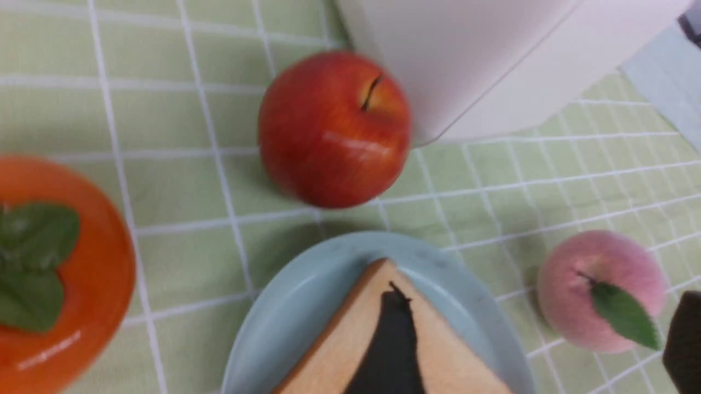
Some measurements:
| the apple real width | 76 millimeters |
| the apple depth value | 224 millimeters |
